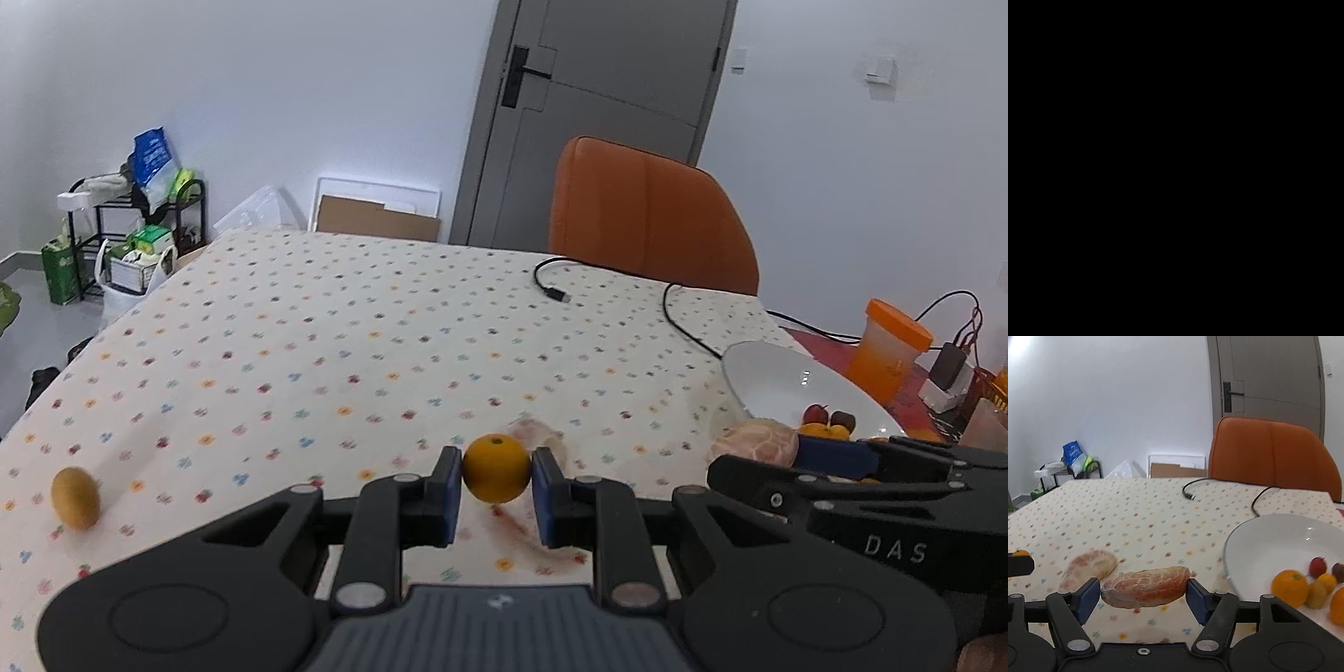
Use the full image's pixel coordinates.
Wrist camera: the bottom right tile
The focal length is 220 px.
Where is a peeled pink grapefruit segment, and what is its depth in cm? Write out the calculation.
Position in the image: (1145, 586)
Endpoints: (1101, 594), (1186, 584)
Apparent span = sqrt((1186 - 1101)**2 + (594 - 584)**2) = 86 px
Real span ~ 5.1 cm
Distance = focal length * real span / apparent span = 220 * 5.1 / 86 = 13.0 cm
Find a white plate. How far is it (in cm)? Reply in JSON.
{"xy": [1263, 541], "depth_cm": 24.6}
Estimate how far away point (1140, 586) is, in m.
0.121
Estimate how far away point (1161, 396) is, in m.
1.487
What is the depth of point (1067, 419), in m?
1.851
